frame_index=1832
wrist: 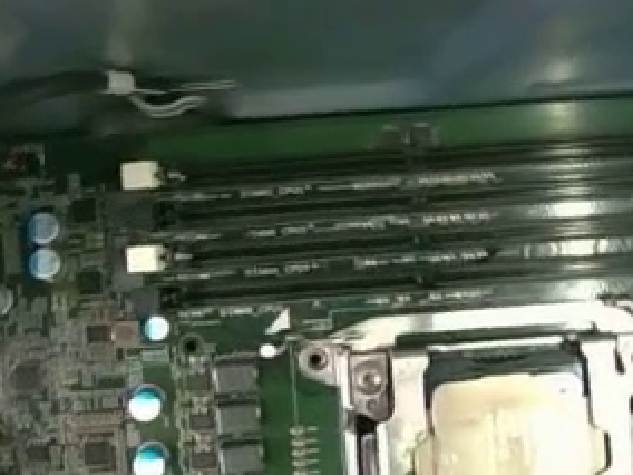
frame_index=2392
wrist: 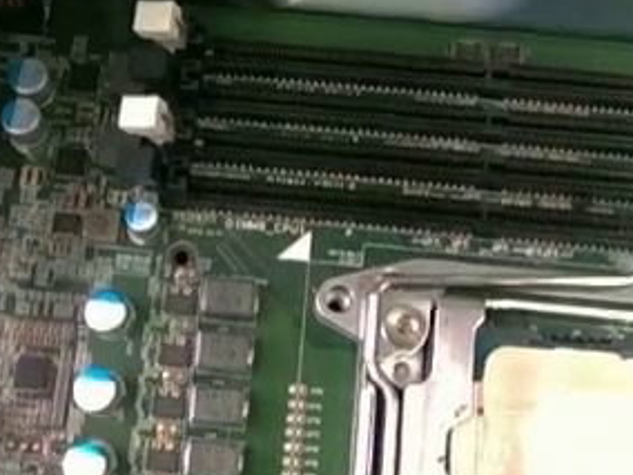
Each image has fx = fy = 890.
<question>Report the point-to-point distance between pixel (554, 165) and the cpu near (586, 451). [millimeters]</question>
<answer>About 58 millimetres.</answer>
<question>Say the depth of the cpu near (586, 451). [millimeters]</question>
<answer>About 167 millimetres.</answer>
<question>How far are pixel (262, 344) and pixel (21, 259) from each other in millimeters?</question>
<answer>About 52 millimetres.</answer>
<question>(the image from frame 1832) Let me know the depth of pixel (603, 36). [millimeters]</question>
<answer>About 179 millimetres.</answer>
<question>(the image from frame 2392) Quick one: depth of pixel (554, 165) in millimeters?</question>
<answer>About 186 millimetres.</answer>
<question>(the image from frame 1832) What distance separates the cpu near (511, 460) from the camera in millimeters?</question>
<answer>About 228 millimetres.</answer>
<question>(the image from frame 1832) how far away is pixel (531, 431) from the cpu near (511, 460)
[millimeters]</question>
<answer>About 9 millimetres.</answer>
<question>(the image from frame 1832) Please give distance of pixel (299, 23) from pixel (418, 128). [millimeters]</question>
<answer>About 83 millimetres.</answer>
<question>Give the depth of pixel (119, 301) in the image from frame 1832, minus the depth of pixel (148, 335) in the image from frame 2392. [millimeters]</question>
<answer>54 millimetres.</answer>
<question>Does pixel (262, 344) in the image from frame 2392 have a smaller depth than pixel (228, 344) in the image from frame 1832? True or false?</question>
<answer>True.</answer>
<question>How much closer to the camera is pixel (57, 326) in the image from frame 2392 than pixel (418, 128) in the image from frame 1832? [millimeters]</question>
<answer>62 millimetres.</answer>
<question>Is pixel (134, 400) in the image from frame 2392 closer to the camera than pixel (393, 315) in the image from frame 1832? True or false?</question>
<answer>True.</answer>
